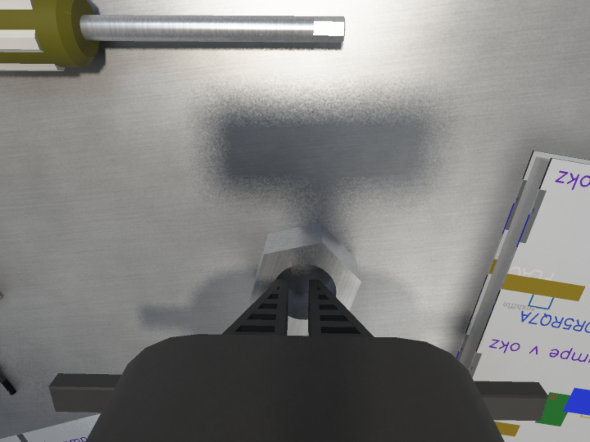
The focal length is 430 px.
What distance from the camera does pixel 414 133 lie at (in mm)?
164

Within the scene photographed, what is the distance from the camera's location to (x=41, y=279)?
0.19 meters

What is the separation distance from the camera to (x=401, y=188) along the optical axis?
0.563 feet

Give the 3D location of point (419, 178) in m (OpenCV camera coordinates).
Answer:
(0.049, -0.017, 0.170)

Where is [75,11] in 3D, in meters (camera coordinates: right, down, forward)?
(-0.068, -0.066, 0.135)

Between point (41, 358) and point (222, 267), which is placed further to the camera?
point (41, 358)

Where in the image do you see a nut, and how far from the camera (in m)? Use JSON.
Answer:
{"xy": [306, 250], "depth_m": 0.160}

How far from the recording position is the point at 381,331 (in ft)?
0.64

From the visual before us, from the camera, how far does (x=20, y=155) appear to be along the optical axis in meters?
0.17

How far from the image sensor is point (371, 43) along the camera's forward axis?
153 millimetres

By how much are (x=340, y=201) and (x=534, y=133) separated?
0.08 m

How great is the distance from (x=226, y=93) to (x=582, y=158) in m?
0.14

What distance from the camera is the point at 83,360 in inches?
8.11

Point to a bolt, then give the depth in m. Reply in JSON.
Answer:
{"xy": [6, 384], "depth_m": 0.208}

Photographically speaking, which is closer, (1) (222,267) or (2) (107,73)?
(2) (107,73)

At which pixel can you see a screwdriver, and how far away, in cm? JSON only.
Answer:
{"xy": [78, 31], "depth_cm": 13.6}

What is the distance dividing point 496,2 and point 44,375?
9.85 inches

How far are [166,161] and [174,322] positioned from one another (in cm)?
7.5

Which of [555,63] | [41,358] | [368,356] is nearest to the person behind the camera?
[368,356]

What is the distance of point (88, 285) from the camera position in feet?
0.63
